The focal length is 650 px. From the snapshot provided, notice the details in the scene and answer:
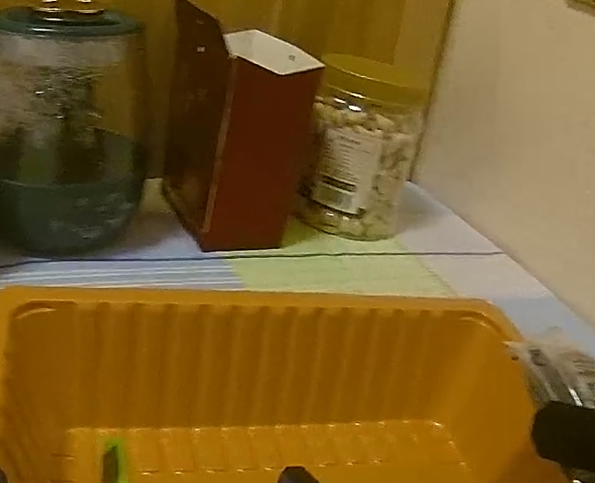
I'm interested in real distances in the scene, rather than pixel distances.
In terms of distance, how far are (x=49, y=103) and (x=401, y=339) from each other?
248 millimetres

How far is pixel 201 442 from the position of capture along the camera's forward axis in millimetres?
308

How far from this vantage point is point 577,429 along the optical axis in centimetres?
18.8

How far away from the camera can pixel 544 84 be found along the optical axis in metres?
0.575

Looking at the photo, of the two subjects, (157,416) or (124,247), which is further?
(124,247)

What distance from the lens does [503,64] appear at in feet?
2.021

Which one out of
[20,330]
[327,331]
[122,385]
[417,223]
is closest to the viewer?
[20,330]

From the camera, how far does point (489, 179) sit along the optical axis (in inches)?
25.34

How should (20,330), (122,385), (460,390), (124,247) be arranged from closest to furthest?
(20,330)
(122,385)
(460,390)
(124,247)

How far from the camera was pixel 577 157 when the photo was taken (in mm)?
548

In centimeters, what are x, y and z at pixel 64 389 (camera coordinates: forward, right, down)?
(28.5, -10.9, 6.9)

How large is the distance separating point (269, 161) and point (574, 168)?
289 mm

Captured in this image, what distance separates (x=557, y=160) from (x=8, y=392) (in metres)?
0.513

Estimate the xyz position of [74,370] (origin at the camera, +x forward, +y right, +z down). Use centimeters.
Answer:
(28.5, -10.4, 6.0)

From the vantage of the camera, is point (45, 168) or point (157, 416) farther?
point (45, 168)

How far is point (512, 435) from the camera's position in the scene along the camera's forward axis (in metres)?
0.317

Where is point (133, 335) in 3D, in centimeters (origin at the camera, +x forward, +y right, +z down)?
(29.2, -7.6, 4.4)

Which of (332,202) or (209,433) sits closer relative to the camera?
(209,433)

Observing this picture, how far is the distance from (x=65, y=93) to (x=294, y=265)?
0.213 metres

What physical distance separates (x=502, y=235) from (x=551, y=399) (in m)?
0.441

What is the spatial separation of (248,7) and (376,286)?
0.264 meters

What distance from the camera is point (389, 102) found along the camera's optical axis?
51.9 centimetres

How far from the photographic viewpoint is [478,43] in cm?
63.9
